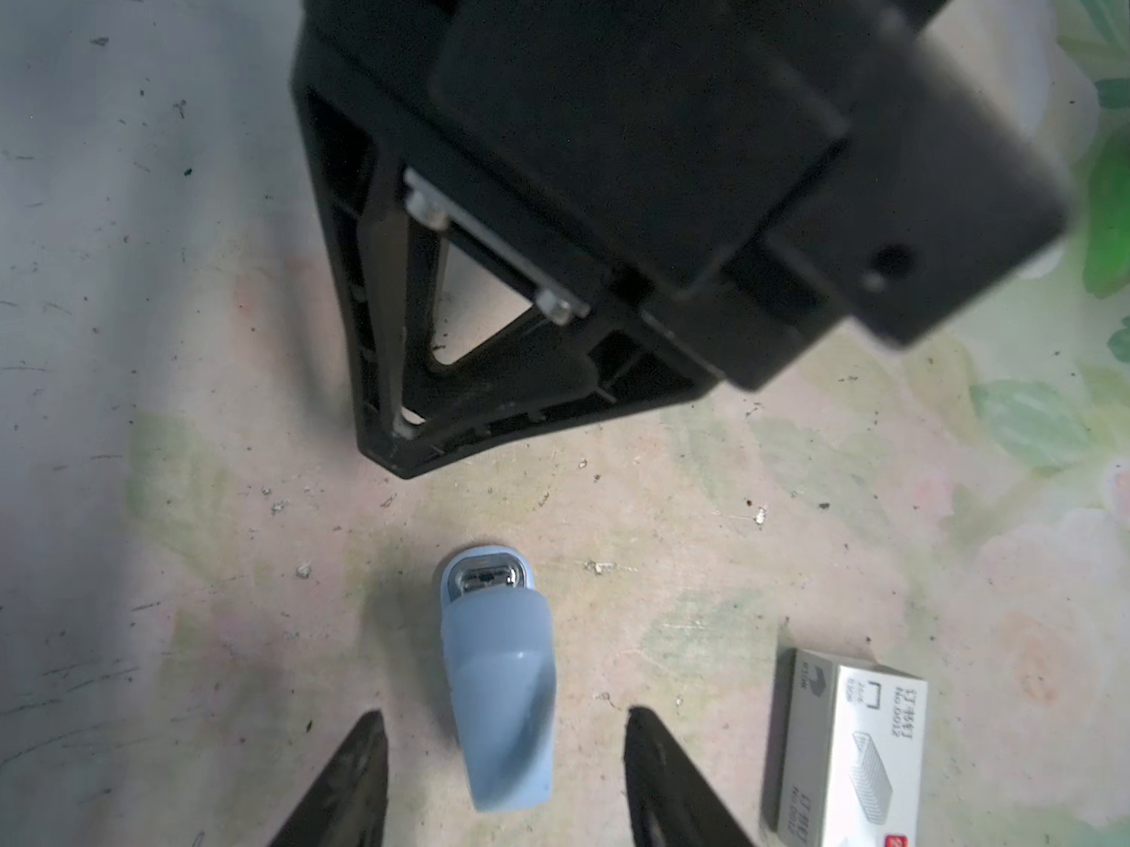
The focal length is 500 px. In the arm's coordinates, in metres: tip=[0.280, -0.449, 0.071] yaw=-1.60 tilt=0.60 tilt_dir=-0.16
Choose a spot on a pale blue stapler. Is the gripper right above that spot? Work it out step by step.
Pale blue stapler: pixel (501, 690)
Spot straight below the gripper: (497, 724)
Gap right in the image ~ 0.001 m
Gap up in the image ~ 0.006 m
Image right, in the arm's axes = (cos(yaw), sin(yaw)) = (cos(-1.60), sin(-1.60)) = (-0.029, -1.000)
Image up, in the arm's axes = (-sin(yaw), cos(yaw)) = (1.000, -0.029)
Move = gap right * image right + gap up * image up = 0.001 * (-0.029, -1.000) + 0.006 * (1.000, -0.029) = (0.006, -0.001) m
Target = tip + move = (0.280, -0.449) + (0.006, -0.001) = (0.286, -0.450) m
Distance to move = sqrt(0.006**2 + (-0.001)**2) = 0.006 m
Lined up (within 0.02 m)? 0.006 < 0.02, so yes
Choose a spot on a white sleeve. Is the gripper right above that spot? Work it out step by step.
White sleeve: pixel (841, 751)
Spot straight below the gripper: (497, 724)
Gap right in the image ~ 0.104 m
Gap up in the image ~ -0.026 m
Image right, in the arm's axes = (cos(yaw), sin(yaw)) = (cos(-1.60), sin(-1.60)) = (-0.029, -1.000)
Image up, in the arm's axes = (-sin(yaw), cos(yaw)) = (1.000, -0.029)
Move = gap right * image right + gap up * image up = 0.104 * (-0.029, -1.000) + (-0.026) * (1.000, -0.029) = (-0.029, -0.103) m
Target = tip + move = (0.280, -0.449) + (-0.029, -0.103) = (0.251, -0.552) m
Distance to move = sqrt((-0.029)**2 + (-0.103)**2) = 0.107 m
Lined up (within 0.02 m)? 0.107 >= 0.02, so no
